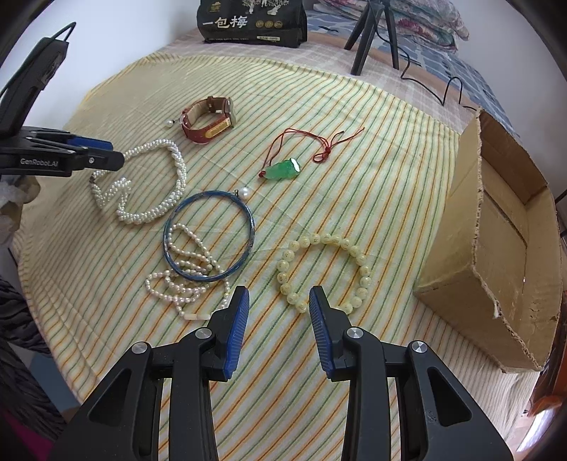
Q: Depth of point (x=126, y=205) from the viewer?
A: Roughly 6.4 in.
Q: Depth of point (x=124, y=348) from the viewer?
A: Roughly 4.5 in.
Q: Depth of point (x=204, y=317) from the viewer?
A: Roughly 5.0 in.
